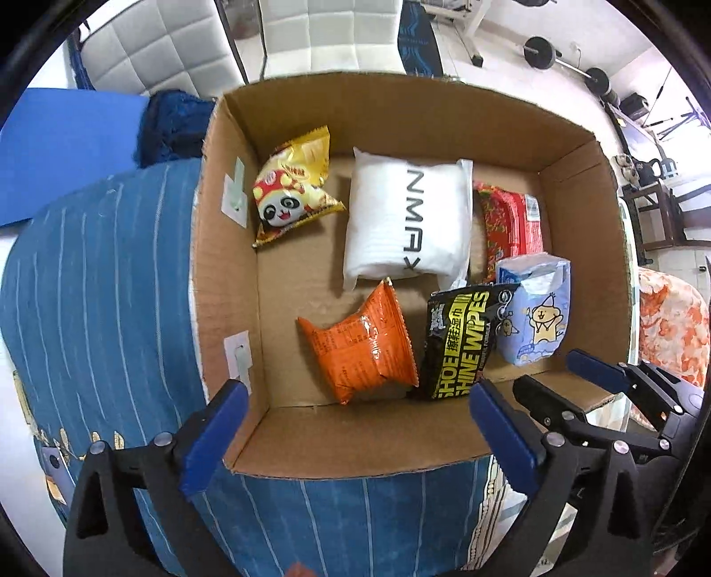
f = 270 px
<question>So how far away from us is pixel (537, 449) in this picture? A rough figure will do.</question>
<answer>about 6 cm</answer>
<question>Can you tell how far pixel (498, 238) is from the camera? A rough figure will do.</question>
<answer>about 24 cm</answer>
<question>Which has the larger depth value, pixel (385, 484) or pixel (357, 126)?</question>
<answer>pixel (385, 484)</answer>
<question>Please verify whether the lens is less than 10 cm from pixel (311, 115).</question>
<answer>no</answer>
